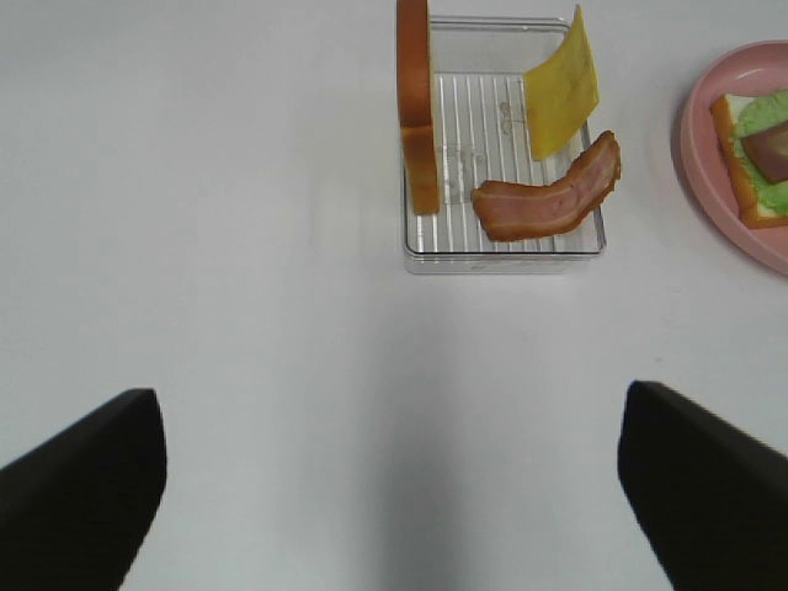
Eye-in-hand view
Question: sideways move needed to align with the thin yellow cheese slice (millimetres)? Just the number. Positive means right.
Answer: 133

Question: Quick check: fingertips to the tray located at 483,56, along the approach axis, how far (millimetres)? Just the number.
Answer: 409

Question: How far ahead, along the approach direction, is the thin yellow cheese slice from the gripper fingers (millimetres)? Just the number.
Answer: 369

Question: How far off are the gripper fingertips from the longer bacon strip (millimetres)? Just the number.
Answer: 350

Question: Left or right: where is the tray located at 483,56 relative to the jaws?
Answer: right

